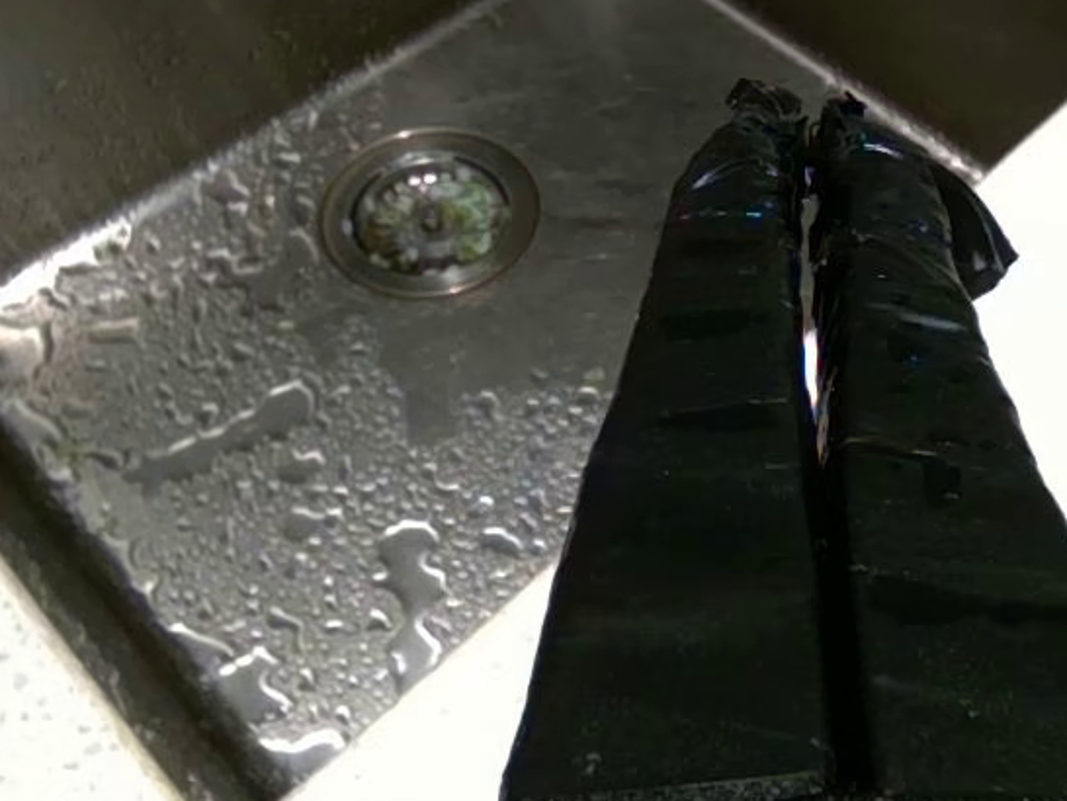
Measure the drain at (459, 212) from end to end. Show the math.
True size ≈ 11.4 cm
Endpoints: (321, 212), (538, 212)
Size in the image = 538 - 321 = 217 px
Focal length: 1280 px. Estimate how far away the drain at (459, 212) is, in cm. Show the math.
Depth = focal length * true size / size in the image = 1280 * 11.4 / 217 = 67.2 cm
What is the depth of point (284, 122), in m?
0.702
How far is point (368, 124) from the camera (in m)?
0.710
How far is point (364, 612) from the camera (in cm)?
53.8
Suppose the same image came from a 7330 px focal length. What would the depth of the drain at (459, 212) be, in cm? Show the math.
Depth = focal length * true size / size in the image = 7330 * 11.4 / 217 = 385.1 cm
